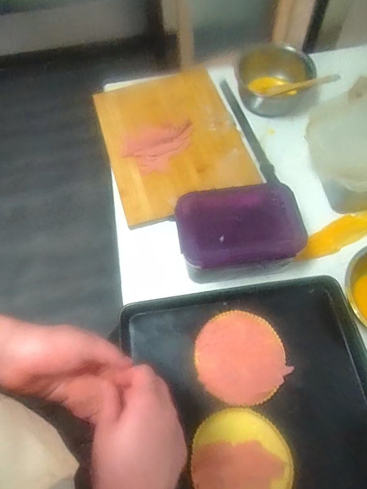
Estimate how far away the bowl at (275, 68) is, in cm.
86.6
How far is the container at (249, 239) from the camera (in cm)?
67.1
